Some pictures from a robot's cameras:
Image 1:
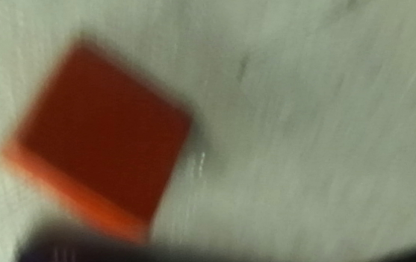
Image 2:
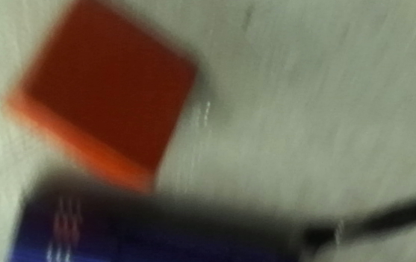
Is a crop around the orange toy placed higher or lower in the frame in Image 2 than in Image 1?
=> higher
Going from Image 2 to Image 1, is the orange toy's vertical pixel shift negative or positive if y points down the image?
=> positive
